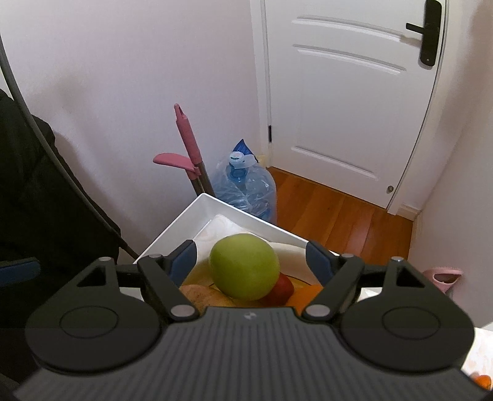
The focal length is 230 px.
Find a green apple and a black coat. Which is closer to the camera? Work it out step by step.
Green apple: pixel (243, 263), depth: about 15.2 cm
Black coat: pixel (54, 206), depth: about 33.2 cm
Depths: 15.2 < 33.2
Closer to the camera: green apple
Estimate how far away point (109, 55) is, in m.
0.437
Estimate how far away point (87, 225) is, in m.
0.426
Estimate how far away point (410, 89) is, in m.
0.674
